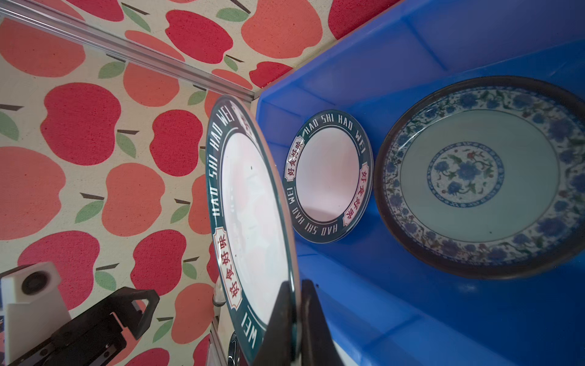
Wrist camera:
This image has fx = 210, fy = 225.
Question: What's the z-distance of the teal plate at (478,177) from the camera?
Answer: That's 16.6 cm.

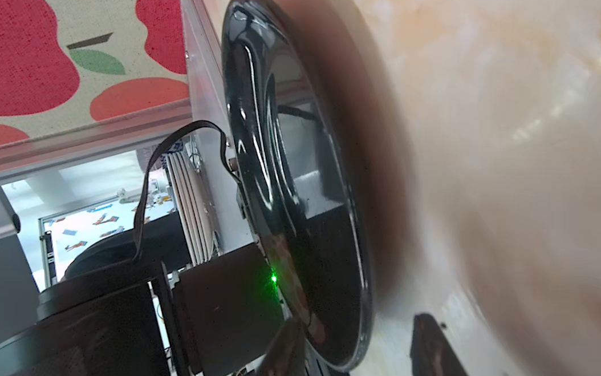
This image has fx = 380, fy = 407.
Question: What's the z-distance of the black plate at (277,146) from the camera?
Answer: That's 17.6 cm.

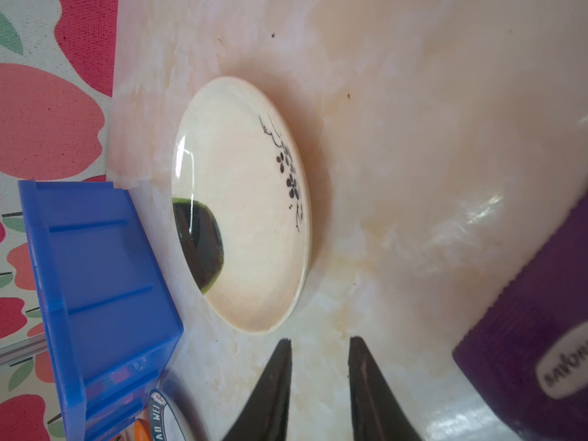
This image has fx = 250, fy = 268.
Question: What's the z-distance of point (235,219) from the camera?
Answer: That's 18.7 cm.

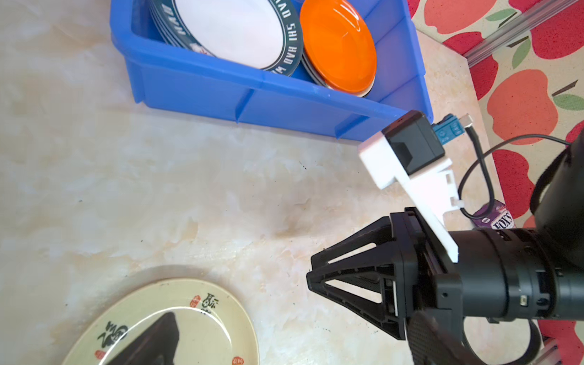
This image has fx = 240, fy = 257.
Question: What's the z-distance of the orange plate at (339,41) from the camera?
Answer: That's 39.1 cm.

